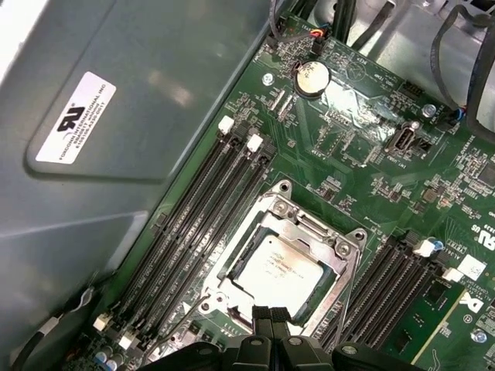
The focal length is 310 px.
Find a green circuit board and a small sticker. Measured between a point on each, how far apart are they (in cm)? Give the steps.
Green circuit board: pixel (434, 191), depth ~ 18.6 cm
Small sticker: pixel (88, 102), depth ~ 9.2 cm
Offset in the image plane ~ 16.5 cm
Depth offset = 18.6 - 9.2 = 9.4 cm
Distance = sqrt(offset in the image plane**2 + depth offset**2) = sqrt(16.5**2 + 9.4**2) = 19.0 cm
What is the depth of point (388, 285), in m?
0.19
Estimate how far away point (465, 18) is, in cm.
19.5
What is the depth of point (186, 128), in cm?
17.6
